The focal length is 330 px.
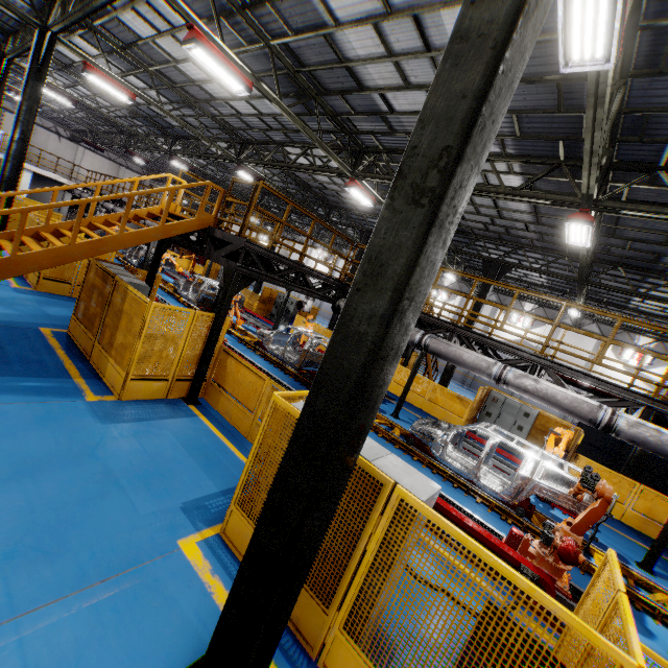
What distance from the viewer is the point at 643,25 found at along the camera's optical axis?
16.1ft

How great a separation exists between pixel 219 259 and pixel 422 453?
798 centimetres

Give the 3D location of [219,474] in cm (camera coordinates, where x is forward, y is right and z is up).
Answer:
(607, -208, -255)

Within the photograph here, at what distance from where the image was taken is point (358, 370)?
92.9 inches

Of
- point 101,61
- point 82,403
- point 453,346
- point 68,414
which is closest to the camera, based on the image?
point 68,414

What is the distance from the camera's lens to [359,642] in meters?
3.46

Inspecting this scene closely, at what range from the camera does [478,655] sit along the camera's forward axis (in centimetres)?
313

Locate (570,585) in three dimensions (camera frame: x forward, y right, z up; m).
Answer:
(6.38, 4.52, -4.79)

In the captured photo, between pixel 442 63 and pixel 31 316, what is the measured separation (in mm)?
11866

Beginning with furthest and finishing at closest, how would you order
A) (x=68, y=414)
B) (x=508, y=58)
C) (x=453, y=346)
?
1. (x=453, y=346)
2. (x=68, y=414)
3. (x=508, y=58)

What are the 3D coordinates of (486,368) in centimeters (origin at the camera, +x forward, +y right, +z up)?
(761, 348, -80)

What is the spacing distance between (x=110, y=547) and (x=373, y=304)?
14.4 feet

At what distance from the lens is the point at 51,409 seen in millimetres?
6016

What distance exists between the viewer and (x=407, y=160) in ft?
7.67

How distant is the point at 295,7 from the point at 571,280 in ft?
46.4

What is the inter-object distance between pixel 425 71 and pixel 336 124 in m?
4.30

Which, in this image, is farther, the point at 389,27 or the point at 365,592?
the point at 389,27

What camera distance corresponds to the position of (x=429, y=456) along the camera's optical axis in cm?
1012

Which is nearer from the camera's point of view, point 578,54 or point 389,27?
point 578,54

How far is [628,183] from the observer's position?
7.79m

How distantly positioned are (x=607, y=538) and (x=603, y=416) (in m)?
6.62

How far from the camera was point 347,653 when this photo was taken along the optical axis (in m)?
3.51

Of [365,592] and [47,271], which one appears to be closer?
[365,592]
